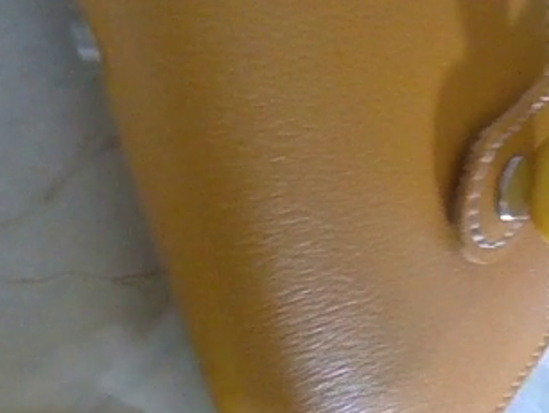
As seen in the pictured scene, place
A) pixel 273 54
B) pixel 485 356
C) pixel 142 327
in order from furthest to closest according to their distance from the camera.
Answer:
pixel 485 356
pixel 142 327
pixel 273 54

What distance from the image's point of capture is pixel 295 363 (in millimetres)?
81

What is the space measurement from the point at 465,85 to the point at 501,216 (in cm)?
2.1

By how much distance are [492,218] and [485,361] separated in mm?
28

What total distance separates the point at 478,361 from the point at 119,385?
0.055 metres

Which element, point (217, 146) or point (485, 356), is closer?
point (217, 146)

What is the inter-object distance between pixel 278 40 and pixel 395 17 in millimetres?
17

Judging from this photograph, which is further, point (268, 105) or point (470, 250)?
point (470, 250)

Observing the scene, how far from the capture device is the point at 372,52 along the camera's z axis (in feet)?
0.249

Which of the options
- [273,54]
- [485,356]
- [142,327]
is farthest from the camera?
[485,356]

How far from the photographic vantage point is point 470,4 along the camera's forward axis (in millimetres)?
86

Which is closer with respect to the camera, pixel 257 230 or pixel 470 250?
pixel 257 230

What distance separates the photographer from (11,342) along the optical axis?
0.079 m

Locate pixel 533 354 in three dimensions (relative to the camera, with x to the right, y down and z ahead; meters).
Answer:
(0.048, 0.028, 0.125)

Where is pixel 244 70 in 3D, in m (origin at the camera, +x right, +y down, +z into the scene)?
(-0.003, -0.012, 0.066)

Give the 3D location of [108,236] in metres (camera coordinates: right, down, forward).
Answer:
(-0.018, 0.003, 0.083)

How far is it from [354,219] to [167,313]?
0.090 feet

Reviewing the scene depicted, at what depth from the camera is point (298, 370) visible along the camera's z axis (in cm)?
8.2

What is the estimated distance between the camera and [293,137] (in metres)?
0.071

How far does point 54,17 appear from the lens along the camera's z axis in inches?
2.85

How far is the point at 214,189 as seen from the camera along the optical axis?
0.227ft

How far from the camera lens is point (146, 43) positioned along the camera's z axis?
6.3 centimetres

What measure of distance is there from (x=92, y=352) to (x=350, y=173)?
3.7 cm
